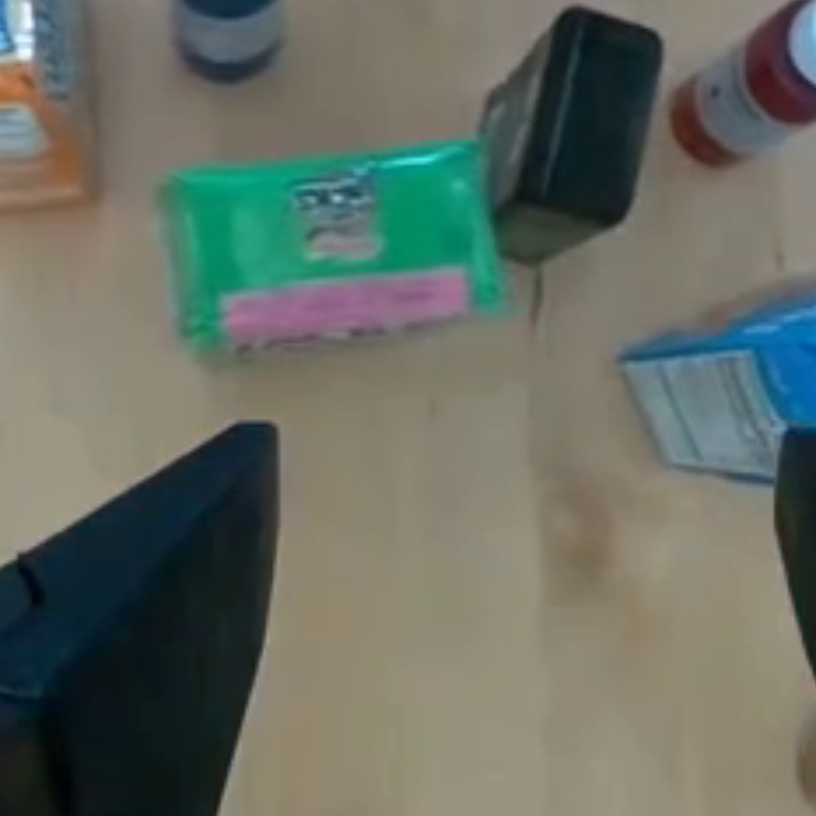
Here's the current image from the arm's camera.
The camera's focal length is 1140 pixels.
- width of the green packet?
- Roughly 39 millimeters.
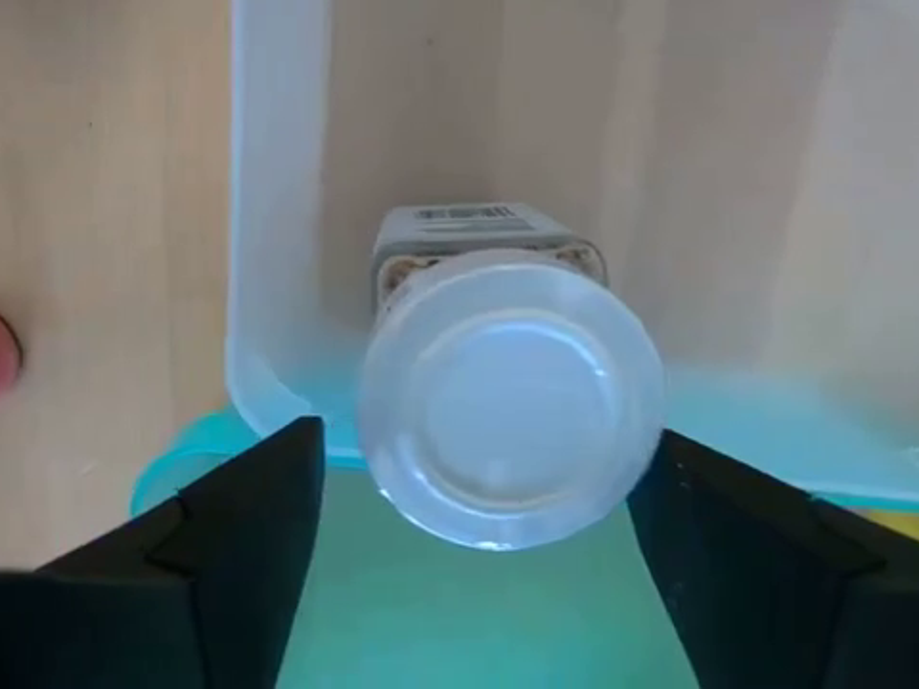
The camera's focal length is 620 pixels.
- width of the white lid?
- Roughly 44 millimeters.
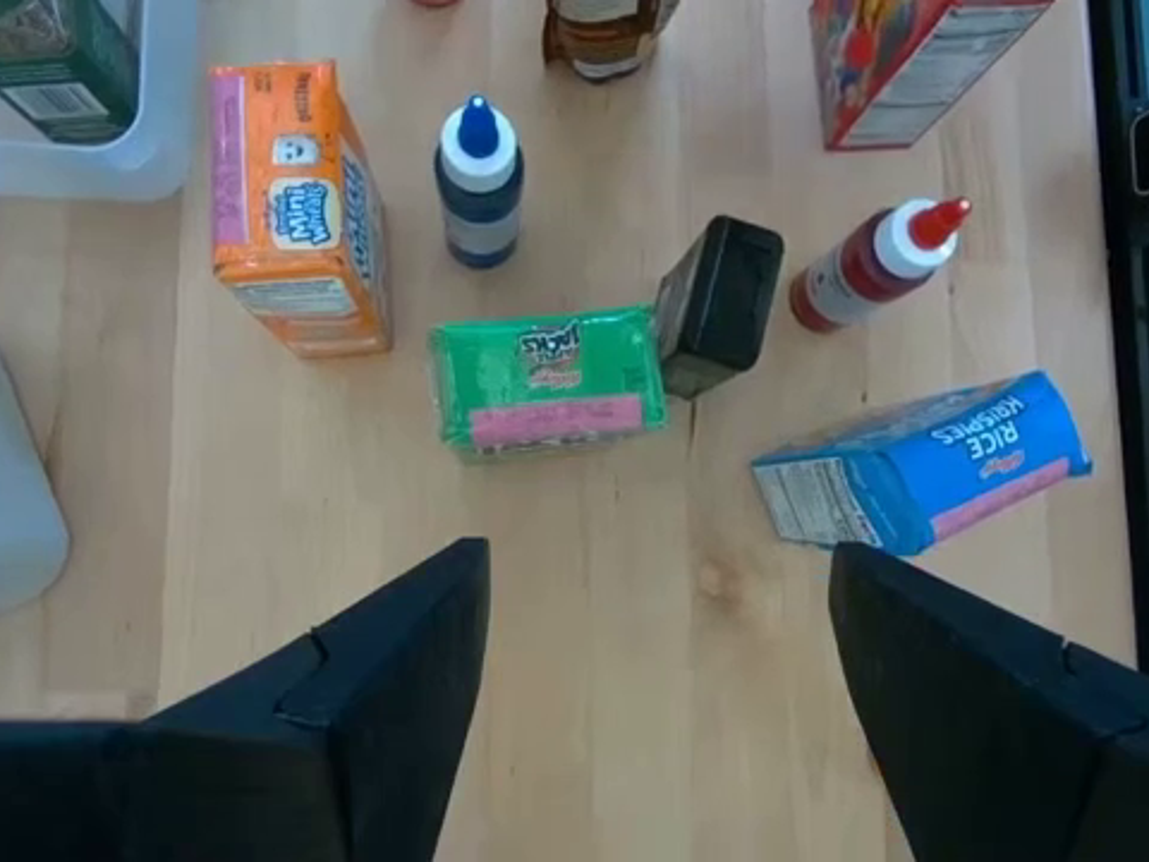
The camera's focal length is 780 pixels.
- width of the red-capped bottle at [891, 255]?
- Roughly 32 millimeters.
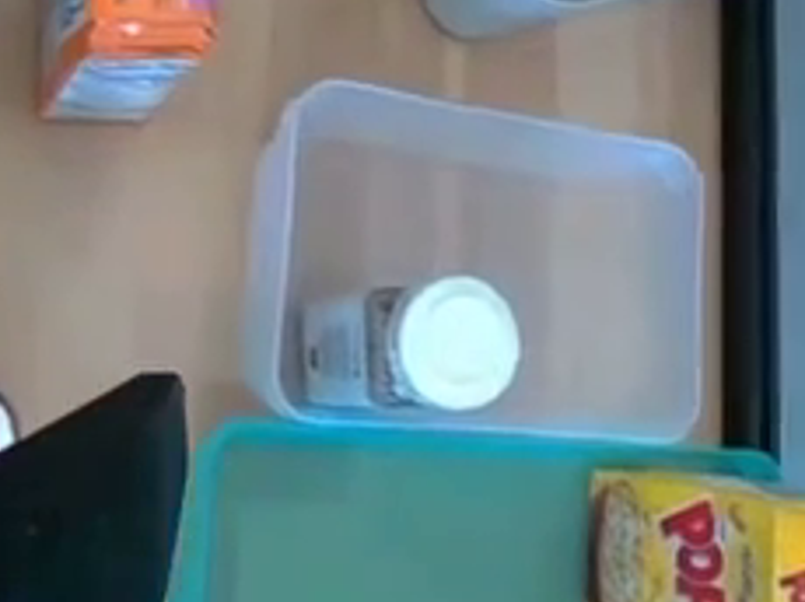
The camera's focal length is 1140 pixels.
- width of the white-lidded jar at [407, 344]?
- Roughly 38 millimeters.
